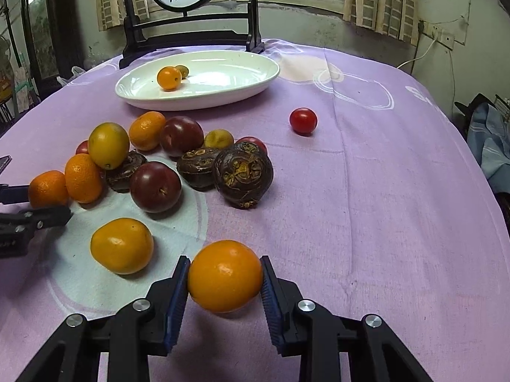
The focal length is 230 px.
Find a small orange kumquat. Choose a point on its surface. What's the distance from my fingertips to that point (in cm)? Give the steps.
Where the fingertips would meet: at (226, 268), depth ≈ 12.9 cm
Small orange kumquat: at (225, 275), depth ≈ 9.5 cm
Ahead = object depth − fingertip depth = 9.5 − 12.9 = -3.4 cm
Right of the fingertips ≈ -0.1 cm
Down from the fingertips ≈ -0.6 cm
Straight-line distance = √(ahead² + right² + down²) = √((-3.4)² + (-0.1)² + (-0.6)²) = 3.5 cm
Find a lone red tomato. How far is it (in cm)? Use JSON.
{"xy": [303, 121], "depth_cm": 22.1}
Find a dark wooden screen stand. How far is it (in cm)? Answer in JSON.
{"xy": [186, 36], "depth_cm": 45.9}
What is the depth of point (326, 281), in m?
0.130
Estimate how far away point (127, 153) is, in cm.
17.8
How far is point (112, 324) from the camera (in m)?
0.062
